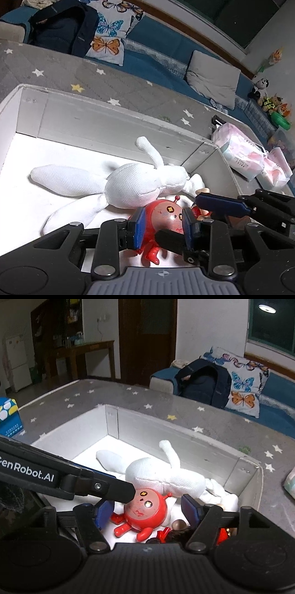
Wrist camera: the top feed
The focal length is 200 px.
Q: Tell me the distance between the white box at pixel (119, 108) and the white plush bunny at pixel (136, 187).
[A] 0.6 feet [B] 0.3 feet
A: B
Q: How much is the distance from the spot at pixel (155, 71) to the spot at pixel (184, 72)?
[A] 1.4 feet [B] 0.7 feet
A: A
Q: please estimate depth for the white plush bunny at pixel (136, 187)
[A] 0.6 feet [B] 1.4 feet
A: A
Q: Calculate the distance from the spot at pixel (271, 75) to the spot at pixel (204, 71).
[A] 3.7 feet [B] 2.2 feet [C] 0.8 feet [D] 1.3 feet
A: A
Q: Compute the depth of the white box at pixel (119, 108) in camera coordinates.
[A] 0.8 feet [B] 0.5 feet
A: A
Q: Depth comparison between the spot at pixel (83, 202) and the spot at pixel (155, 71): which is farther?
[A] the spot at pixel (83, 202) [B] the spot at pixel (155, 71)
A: B
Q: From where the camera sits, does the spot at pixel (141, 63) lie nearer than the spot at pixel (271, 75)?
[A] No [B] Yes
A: B
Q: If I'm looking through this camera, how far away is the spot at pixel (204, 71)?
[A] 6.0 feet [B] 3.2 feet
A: A
